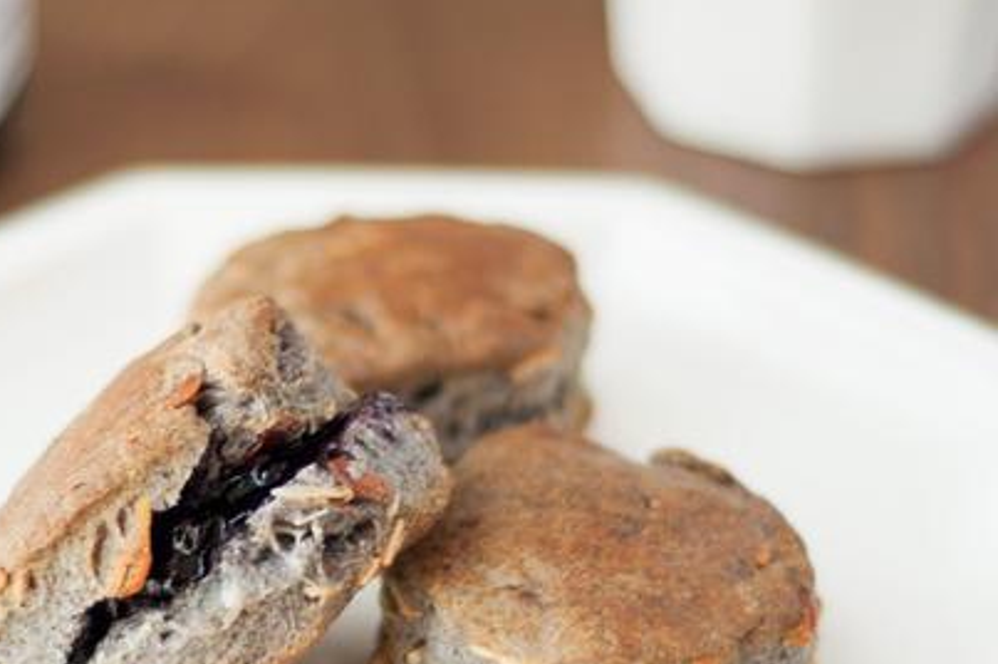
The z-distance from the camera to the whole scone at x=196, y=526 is 19.1 inches.
